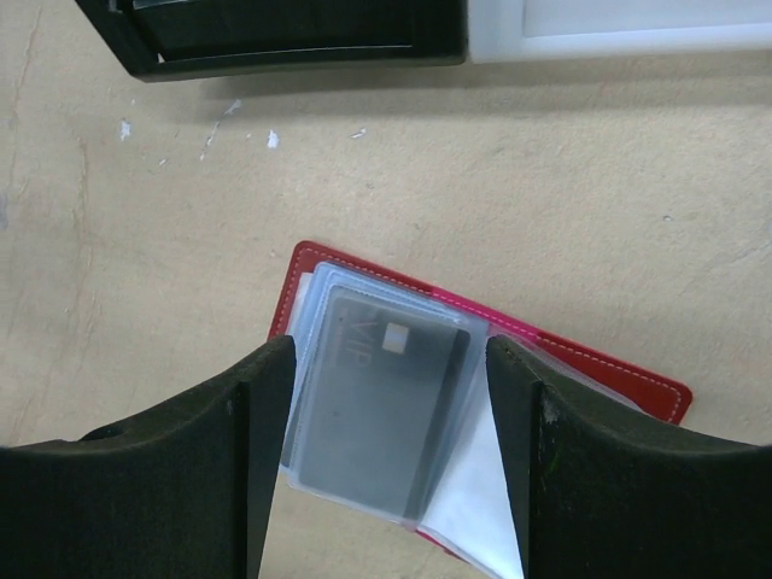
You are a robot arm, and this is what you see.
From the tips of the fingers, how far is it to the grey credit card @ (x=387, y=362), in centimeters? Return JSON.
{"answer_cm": 4}
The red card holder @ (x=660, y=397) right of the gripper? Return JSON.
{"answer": true}
